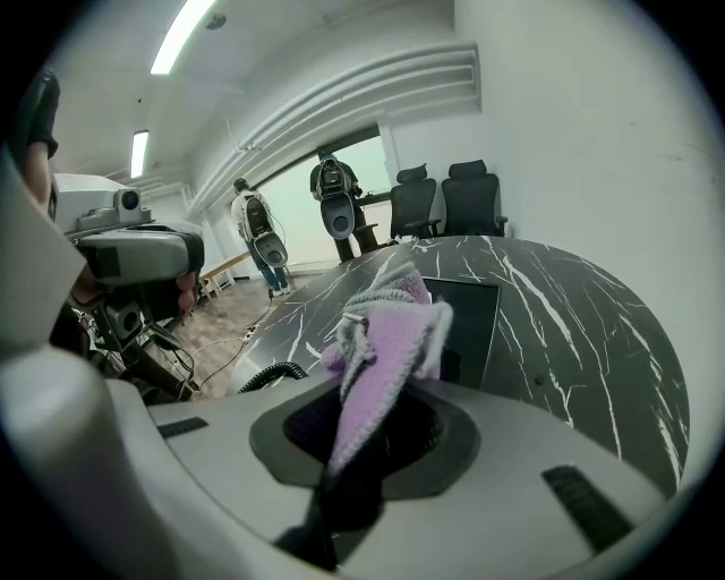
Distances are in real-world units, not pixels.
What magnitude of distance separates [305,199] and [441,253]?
2.55 m

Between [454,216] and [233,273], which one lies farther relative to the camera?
[233,273]

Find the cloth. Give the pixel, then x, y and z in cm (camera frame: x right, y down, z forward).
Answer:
[384,340], at (0.9, 2.7, 8.6)

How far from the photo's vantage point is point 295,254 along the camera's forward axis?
3007 mm

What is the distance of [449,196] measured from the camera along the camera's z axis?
137.4cm

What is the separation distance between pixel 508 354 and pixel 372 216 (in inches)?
89.77

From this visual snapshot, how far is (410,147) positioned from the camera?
1.41m

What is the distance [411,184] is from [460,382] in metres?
1.72

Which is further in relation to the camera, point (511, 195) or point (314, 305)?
point (511, 195)

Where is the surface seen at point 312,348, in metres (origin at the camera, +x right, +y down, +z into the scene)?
(-0.086, 0.094, 0.252)

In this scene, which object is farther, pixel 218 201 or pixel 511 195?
pixel 218 201

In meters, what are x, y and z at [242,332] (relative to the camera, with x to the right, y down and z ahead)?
(-1.432, 0.515, 1.695)

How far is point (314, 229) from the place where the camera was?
257.8cm

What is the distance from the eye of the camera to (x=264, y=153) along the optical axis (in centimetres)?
176.7

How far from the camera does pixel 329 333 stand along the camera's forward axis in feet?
0.90

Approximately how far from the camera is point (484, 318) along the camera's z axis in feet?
0.36

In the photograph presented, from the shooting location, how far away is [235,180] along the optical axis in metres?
2.23

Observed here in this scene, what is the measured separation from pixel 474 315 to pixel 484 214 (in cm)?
158.8

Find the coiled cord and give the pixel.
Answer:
(266, 373)
